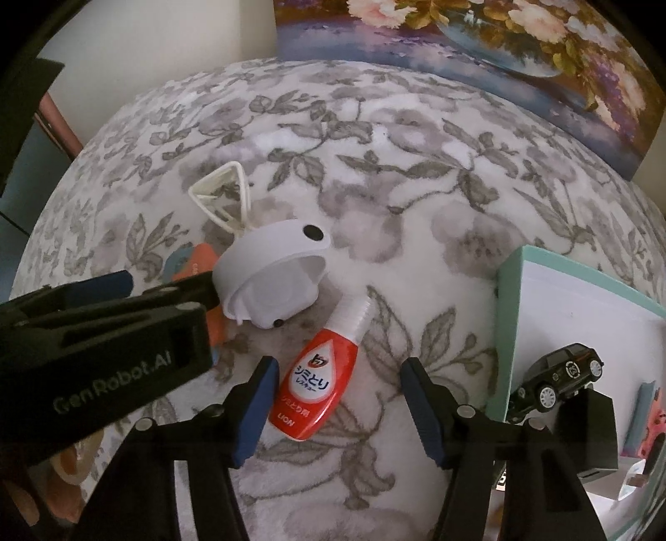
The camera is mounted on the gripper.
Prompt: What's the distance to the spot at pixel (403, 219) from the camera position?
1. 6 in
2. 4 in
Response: 1. 6 in

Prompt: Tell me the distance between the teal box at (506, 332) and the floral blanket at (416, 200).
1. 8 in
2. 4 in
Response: 2. 4 in

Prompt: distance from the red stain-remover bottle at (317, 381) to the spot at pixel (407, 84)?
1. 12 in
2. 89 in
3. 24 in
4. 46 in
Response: 1. 12 in

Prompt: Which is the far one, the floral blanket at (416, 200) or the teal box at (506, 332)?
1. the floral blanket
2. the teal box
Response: 1. the floral blanket

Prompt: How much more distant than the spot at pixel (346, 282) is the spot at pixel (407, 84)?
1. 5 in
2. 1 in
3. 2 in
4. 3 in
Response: 4. 3 in

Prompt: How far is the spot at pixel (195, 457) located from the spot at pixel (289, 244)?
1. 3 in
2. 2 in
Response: 1. 3 in

